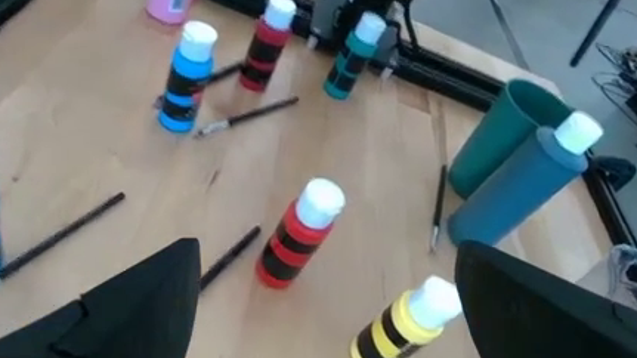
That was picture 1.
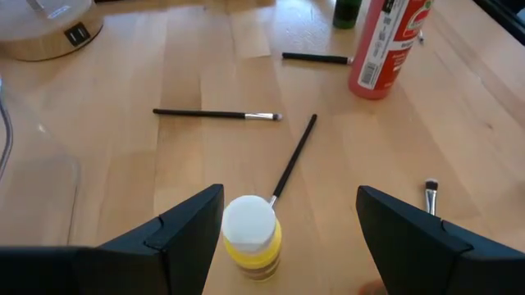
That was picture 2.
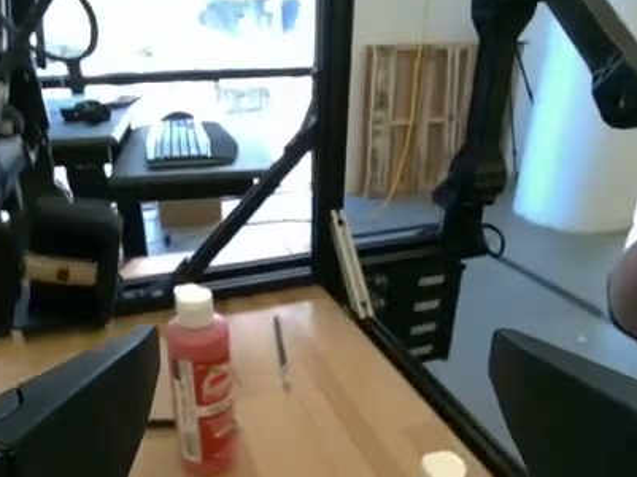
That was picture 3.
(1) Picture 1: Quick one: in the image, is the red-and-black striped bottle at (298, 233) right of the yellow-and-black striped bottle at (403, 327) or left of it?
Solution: left
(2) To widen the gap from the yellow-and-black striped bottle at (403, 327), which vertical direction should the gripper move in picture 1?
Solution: up
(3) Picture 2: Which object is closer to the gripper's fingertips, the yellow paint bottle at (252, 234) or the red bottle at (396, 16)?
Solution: the yellow paint bottle
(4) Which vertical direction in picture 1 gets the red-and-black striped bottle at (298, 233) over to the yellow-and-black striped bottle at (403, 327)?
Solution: down
